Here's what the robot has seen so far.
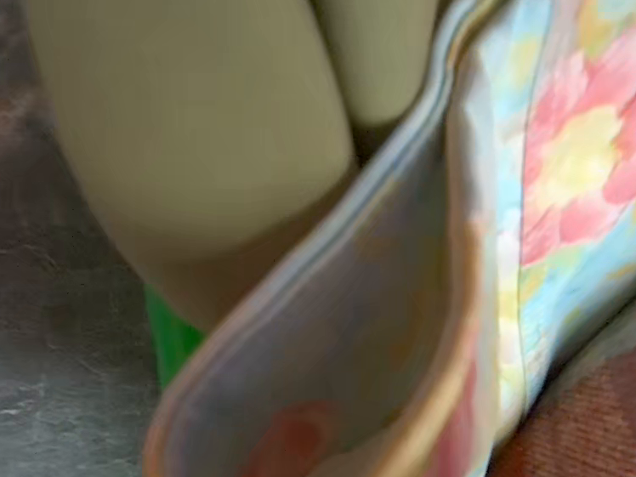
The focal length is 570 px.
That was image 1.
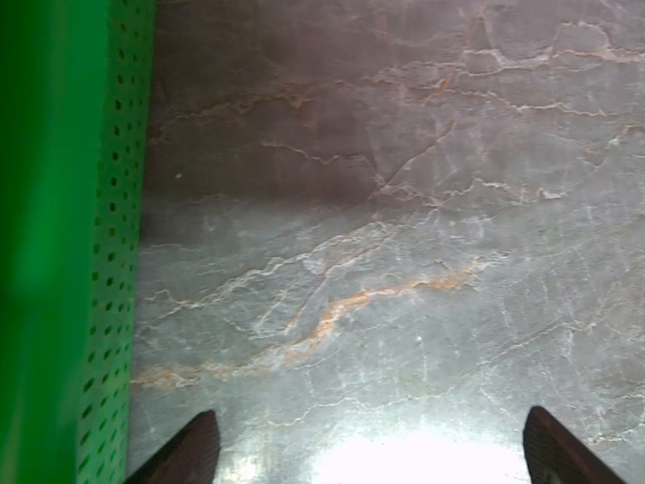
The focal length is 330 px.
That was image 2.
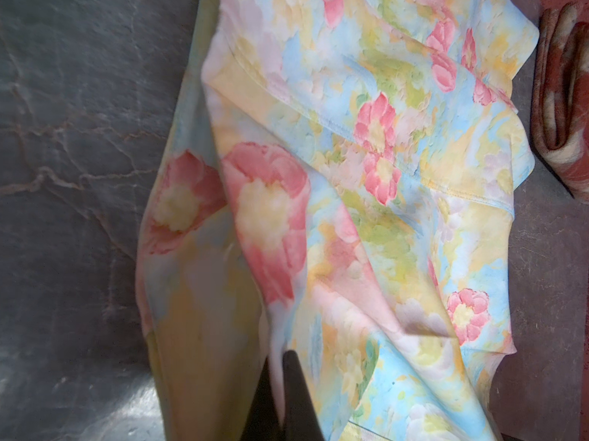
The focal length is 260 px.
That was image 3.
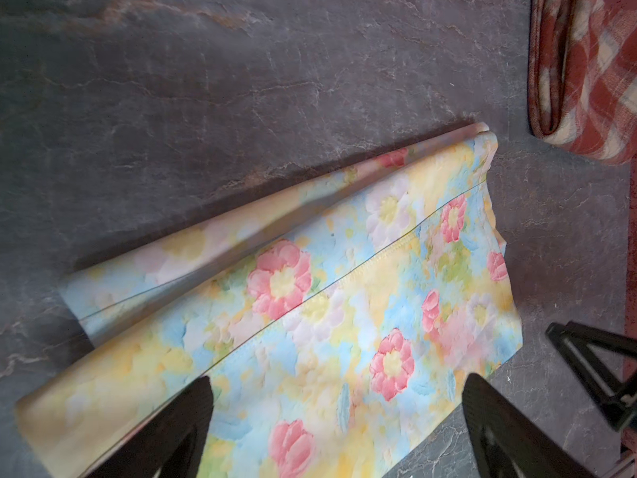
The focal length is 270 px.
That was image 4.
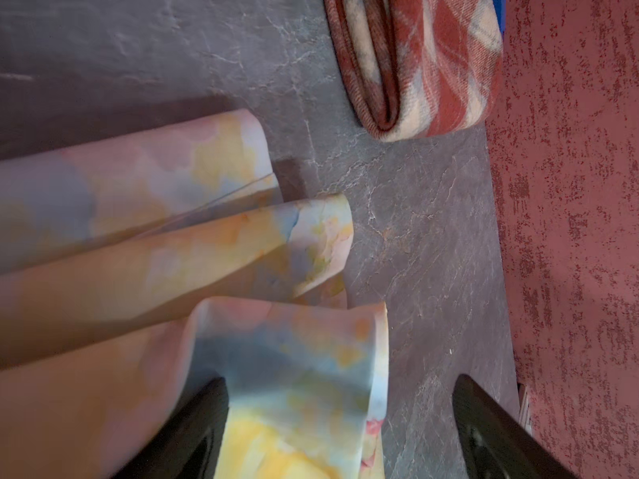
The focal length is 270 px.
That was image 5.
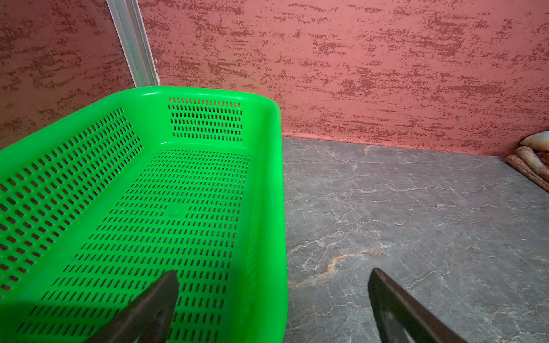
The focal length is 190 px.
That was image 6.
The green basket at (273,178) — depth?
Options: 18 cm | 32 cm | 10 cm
18 cm
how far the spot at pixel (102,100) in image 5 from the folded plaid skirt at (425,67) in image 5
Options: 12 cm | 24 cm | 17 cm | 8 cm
17 cm
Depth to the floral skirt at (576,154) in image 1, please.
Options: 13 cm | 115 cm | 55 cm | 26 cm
13 cm
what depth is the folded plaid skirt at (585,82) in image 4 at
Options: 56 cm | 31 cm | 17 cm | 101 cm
31 cm
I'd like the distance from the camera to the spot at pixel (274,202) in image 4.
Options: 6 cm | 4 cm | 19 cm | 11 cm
19 cm
